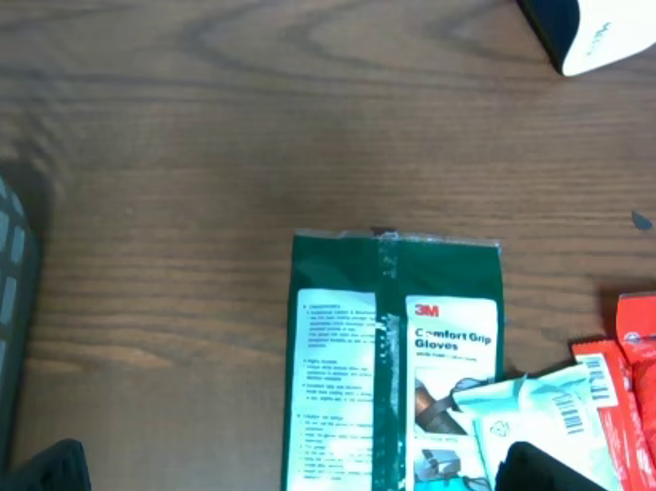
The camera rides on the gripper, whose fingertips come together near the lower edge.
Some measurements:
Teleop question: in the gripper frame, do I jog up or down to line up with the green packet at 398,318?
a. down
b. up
a
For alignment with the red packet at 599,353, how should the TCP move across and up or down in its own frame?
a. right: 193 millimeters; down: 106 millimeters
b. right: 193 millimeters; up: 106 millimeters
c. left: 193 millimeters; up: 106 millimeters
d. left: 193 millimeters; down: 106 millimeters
a
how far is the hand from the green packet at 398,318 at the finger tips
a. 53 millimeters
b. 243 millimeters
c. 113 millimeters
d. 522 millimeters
b
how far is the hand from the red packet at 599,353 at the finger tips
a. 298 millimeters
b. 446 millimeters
a
